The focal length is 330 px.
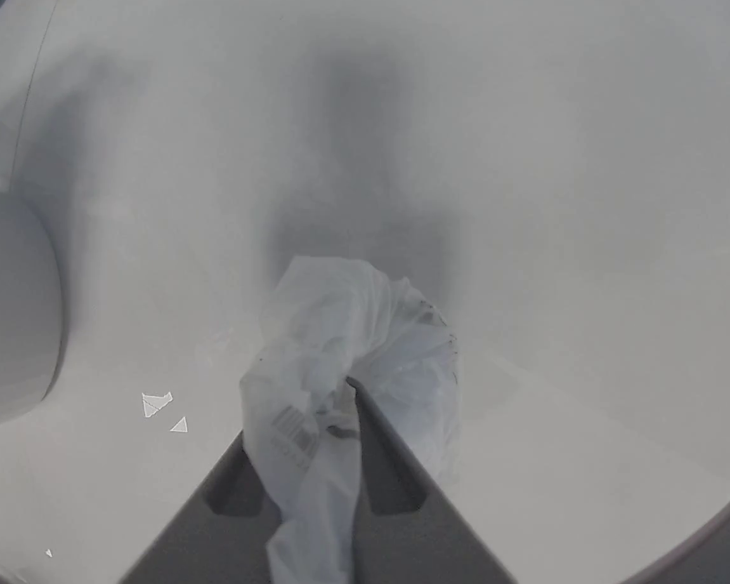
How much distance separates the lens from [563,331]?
0.536ft

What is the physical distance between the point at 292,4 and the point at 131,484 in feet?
1.13

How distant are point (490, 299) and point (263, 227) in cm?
12.4

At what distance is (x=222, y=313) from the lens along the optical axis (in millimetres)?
169

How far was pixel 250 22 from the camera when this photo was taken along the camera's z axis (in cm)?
16.1

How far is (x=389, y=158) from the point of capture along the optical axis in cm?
16.3

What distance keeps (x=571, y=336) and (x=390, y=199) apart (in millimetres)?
121

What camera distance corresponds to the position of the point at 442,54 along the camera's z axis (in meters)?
0.16

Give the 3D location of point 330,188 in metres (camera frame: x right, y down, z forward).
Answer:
(-0.018, -0.054, 0.165)

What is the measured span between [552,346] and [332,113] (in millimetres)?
172

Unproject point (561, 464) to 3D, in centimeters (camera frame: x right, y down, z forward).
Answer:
(11.0, 9.9, 16.5)

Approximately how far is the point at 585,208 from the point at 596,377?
91mm

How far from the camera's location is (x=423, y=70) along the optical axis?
0.524 feet

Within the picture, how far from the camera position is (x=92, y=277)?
171mm

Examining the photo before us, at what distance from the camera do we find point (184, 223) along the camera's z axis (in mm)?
168

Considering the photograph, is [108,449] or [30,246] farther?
[108,449]

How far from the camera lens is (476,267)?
0.539 feet

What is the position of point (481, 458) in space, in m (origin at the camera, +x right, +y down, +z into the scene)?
(0.062, 0.089, 0.167)

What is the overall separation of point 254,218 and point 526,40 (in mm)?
199
